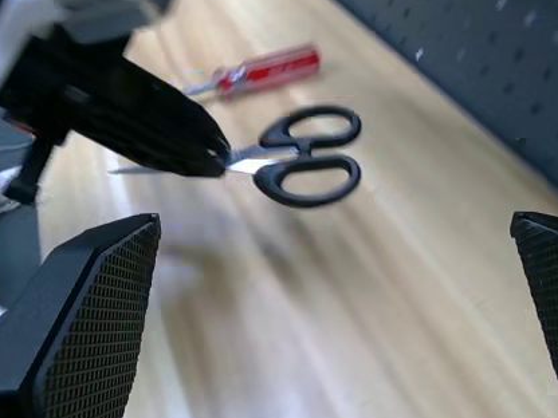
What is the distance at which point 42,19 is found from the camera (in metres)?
0.17

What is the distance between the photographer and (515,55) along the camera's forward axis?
30.8 centimetres

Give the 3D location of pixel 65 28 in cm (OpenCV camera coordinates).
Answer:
(-7.5, -6.3, 18.1)

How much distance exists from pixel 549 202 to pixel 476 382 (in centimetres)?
12.7

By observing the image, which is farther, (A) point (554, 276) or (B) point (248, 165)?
(B) point (248, 165)

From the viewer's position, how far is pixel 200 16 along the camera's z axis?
19.78 inches

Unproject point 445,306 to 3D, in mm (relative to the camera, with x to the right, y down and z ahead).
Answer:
(82, 47, 259)

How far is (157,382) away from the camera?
239mm

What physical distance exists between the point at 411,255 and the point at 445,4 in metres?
0.19

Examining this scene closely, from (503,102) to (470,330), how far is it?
15.8 cm

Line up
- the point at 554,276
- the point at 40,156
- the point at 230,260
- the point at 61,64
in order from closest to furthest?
the point at 554,276 < the point at 61,64 < the point at 40,156 < the point at 230,260

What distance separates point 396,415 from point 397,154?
17.1 centimetres

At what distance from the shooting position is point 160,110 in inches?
9.26

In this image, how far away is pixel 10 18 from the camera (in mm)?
172

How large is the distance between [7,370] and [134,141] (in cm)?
18.9

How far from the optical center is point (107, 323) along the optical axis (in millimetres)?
78

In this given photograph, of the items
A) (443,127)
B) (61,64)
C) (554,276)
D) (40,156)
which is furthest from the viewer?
(443,127)

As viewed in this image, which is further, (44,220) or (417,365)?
(44,220)

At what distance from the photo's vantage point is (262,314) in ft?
0.86

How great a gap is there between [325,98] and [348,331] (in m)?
0.20

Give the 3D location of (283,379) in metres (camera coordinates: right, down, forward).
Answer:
(0.002, 0.076, 0.237)

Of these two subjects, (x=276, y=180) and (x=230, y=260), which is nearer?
(x=276, y=180)

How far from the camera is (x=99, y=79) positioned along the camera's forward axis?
0.20 metres
